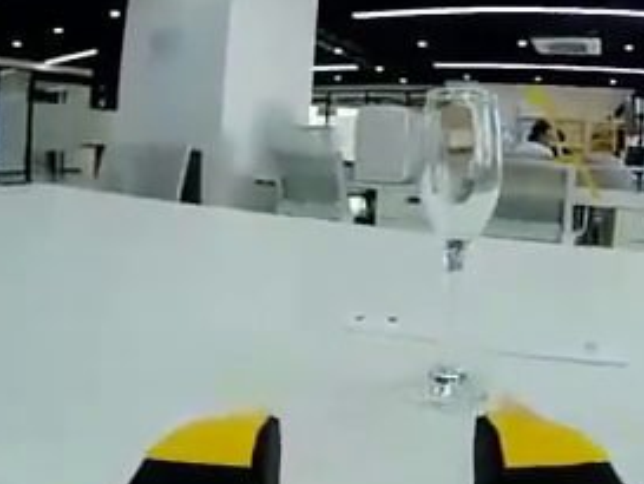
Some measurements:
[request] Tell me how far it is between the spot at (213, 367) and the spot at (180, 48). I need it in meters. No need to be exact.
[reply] Roughly 2.84 m.
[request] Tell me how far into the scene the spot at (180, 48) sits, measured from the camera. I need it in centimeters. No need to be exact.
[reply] Roughly 281 cm.
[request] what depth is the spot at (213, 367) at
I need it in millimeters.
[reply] Roughly 401 mm.
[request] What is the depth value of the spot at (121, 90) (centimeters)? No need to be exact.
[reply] Roughly 302 cm.
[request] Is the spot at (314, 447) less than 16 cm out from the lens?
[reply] No.
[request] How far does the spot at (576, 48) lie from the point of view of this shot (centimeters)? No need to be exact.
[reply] Roughly 443 cm.
